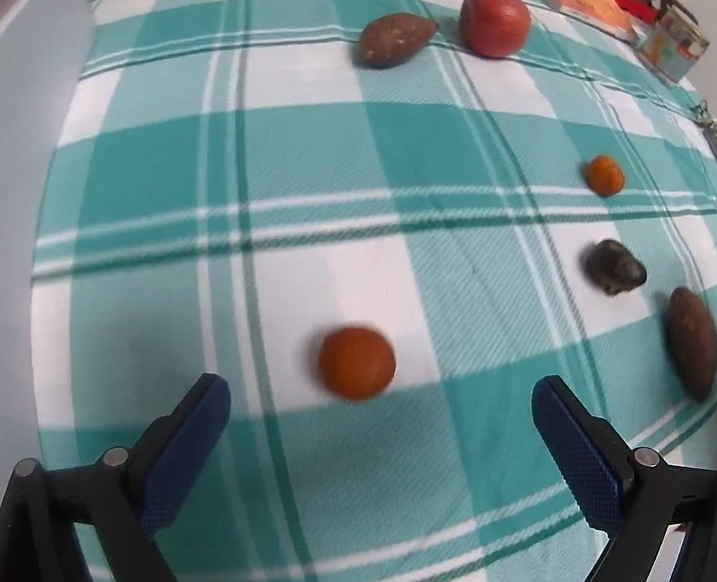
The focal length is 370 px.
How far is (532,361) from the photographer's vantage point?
177 mm

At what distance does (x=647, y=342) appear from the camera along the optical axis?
194 millimetres

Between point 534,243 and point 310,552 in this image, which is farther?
point 534,243

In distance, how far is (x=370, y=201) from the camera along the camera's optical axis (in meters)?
0.196

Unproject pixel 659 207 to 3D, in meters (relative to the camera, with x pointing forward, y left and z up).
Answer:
(0.248, -0.270, 0.072)

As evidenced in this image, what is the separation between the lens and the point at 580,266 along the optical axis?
0.673 feet

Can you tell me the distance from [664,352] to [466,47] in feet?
0.995

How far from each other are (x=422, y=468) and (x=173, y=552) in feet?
0.401

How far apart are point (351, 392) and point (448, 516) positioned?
0.253 ft

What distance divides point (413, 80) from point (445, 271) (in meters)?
0.154

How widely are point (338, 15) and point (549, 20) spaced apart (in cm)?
31.0

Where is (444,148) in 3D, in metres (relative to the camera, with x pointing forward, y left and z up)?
(0.219, -0.054, 0.090)

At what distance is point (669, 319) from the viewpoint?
19.9 cm

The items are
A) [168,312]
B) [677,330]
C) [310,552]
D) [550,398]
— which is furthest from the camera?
[677,330]

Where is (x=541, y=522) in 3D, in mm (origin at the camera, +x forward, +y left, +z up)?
(147, -91, -121)

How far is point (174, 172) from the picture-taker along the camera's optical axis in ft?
0.604

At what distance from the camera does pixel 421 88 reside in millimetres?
237

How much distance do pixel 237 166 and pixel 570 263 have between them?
0.207 meters

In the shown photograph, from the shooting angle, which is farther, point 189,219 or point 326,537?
point 189,219

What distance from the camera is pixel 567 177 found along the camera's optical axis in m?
0.232

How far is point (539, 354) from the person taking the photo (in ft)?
0.587

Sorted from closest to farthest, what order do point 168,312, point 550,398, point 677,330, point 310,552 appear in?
point 550,398 < point 310,552 < point 168,312 < point 677,330

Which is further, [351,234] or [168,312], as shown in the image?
[351,234]
